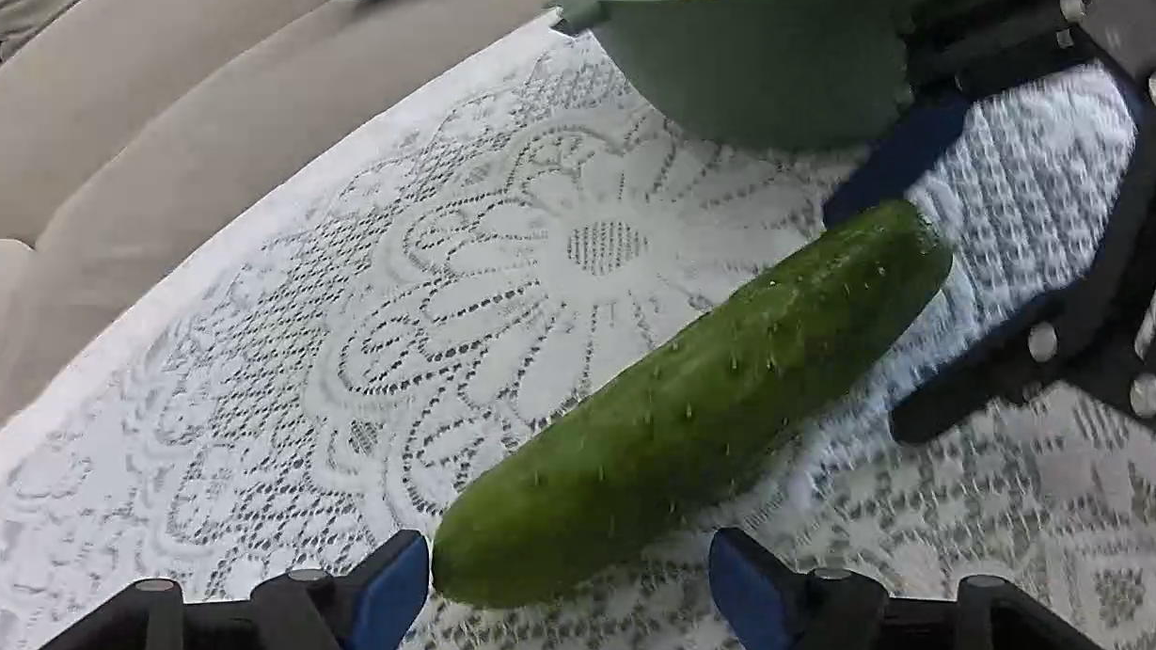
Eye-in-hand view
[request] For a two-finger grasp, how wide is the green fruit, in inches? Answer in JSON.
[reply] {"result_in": 1.4}
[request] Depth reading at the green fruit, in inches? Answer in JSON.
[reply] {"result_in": 5.8}
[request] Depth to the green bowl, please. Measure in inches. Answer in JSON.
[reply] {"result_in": 8.1}
